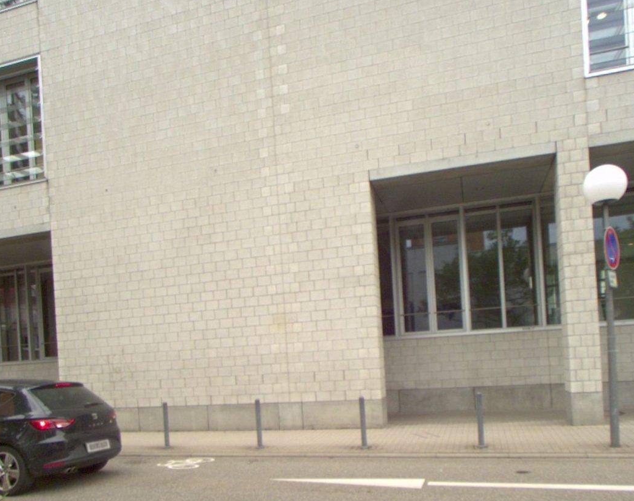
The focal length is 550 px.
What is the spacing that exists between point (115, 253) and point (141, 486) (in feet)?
21.2

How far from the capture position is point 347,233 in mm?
10975

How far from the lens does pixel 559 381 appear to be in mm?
11914

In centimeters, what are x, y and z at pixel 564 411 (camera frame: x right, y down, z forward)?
(527, 344, 1165)

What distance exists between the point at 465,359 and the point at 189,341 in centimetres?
617

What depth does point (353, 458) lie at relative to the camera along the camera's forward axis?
8.16 m

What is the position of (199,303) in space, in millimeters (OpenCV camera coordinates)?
(-2506, 1128, 11680)

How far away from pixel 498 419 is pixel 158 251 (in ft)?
26.4

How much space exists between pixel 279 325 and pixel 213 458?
3.12 meters

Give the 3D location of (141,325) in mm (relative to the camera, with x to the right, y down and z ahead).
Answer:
(-3877, 1647, 11965)

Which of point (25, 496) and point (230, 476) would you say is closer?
point (25, 496)

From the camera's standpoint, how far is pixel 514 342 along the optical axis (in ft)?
40.3

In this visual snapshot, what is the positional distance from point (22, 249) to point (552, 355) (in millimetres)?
12998

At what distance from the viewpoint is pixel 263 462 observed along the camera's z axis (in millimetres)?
8429

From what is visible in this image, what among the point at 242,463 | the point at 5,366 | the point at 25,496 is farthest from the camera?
the point at 5,366

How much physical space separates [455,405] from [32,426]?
9.09 m

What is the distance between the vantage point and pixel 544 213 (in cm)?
1259

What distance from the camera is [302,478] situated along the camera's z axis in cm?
706

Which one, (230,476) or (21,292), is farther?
(21,292)

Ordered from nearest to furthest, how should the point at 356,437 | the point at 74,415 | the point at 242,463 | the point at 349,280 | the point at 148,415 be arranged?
the point at 74,415 → the point at 242,463 → the point at 356,437 → the point at 349,280 → the point at 148,415

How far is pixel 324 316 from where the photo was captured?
10.9 m

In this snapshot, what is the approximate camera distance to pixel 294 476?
7.17 m

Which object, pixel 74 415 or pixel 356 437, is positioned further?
pixel 356 437
